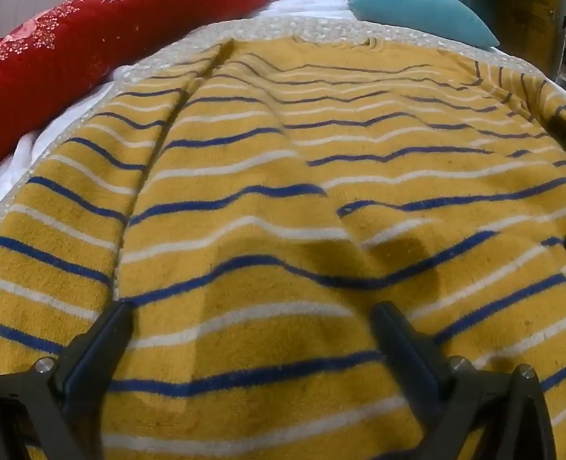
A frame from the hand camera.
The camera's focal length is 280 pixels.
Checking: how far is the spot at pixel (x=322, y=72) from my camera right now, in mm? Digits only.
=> 255
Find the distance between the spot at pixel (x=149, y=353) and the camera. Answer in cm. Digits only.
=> 8.6
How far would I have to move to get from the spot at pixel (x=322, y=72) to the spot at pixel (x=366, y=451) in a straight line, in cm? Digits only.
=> 29.8
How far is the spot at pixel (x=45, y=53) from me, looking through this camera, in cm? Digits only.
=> 20.4
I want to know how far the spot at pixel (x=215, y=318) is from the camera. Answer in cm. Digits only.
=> 8.7
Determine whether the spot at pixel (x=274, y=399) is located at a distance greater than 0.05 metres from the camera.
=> Yes
